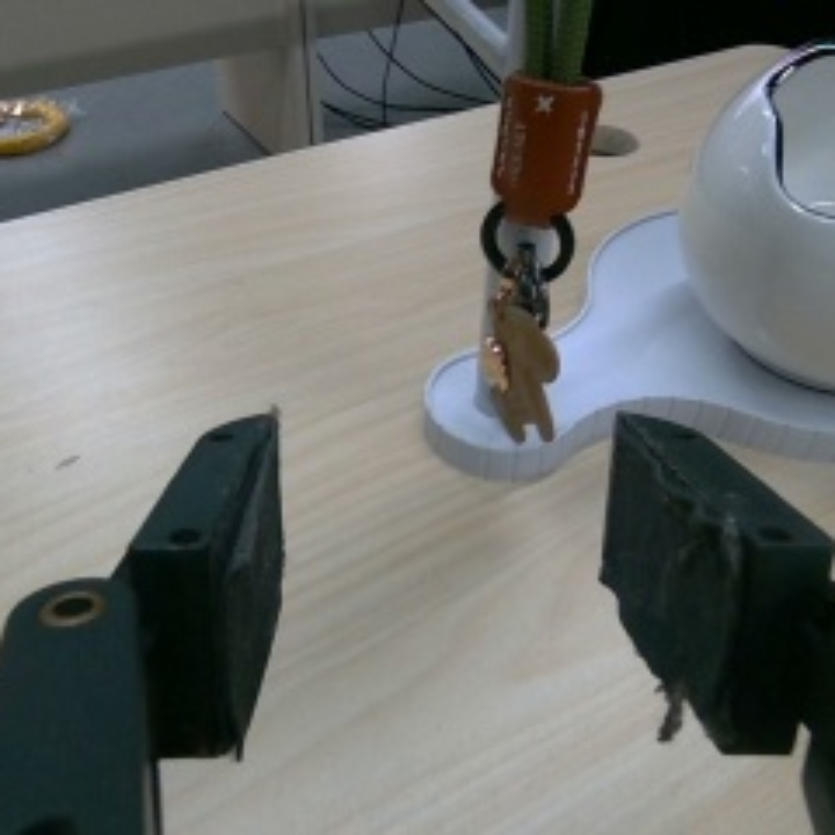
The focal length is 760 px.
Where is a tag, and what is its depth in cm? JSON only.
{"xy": [547, 113], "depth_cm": 19.2}
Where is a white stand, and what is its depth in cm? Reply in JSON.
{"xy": [655, 363], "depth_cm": 30.4}
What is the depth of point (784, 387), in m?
0.294
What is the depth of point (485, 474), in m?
0.277
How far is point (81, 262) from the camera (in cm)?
38.6
